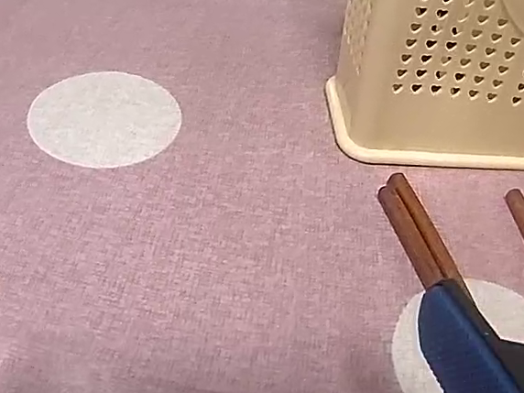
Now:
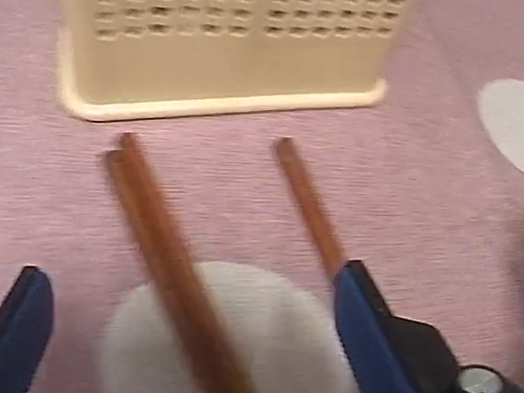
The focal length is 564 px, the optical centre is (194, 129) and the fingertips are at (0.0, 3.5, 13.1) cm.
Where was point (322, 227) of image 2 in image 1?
out of view
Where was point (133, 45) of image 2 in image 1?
[413, 101]
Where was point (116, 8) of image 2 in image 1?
[412, 68]
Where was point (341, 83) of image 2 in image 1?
out of view
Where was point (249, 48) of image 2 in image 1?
[495, 113]
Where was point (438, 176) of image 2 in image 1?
out of view
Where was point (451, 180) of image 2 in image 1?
out of view
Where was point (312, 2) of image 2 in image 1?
out of view
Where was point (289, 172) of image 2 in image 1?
[518, 217]
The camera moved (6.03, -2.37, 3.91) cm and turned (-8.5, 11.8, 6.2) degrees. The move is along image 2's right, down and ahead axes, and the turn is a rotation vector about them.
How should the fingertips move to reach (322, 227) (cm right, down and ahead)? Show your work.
Match in image 1: out of view, so can't triangulate
Estimated depth ≈ 17.9 cm
Right of the camera ≈ 4.2 cm
Down from the camera ≈ 3.2 cm
From the fingertips = (right, down, depth) − fingertips = (4.2, 3.2, 17.9) − (0.0, 3.5, 13.1) = (4.2, -0.3, 4.8) cm
Would the fingertips close on that exact spot? no
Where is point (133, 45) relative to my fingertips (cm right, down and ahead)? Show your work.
Match in image 1: (413, 101)
Lens distortion: too large to triangulate
Estimated depth ≈ 18.6 cm
Right of the camera = (x − centre x) × depth ÷ focal length = (133 − 194) × 18.6 ÷ 564 = -2.0 cm
Down from the camera = (y − centre y) × depth ÷ focal length = (45 − 129) × 18.6 ÷ 564 = -2.8 cm
From the fingertips = (right, down, depth) − fingertips = (-2.0, -2.8, 18.6) − (0.0, 3.5, 13.1) = (-2.0, -6.3, 5.5) cm
Would the fingertips close on that exact spot? no
